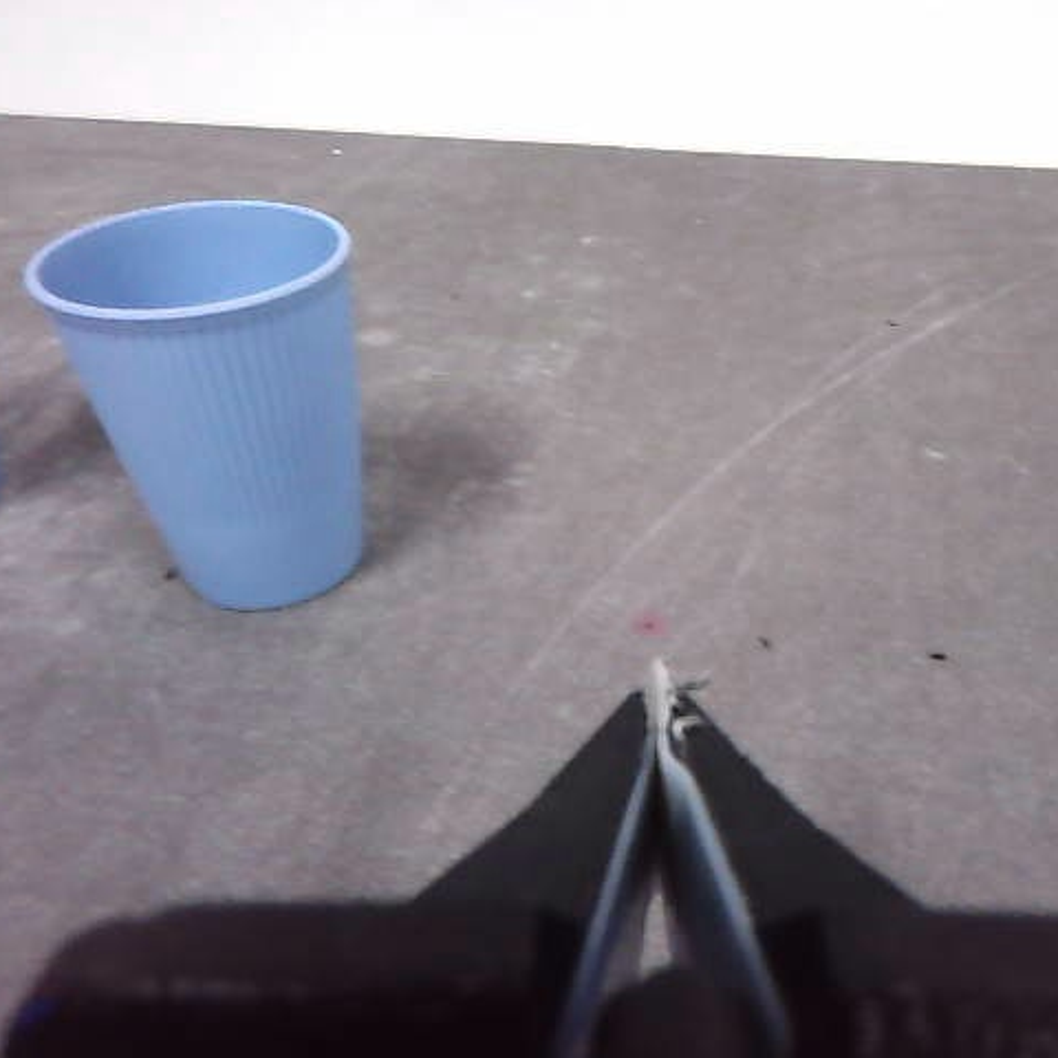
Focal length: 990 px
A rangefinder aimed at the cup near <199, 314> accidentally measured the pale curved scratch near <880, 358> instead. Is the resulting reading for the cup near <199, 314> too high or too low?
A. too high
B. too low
A
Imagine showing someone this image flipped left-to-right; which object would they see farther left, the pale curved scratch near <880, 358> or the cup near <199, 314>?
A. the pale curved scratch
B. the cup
A
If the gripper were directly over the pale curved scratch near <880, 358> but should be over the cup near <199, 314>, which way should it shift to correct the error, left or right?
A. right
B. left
B
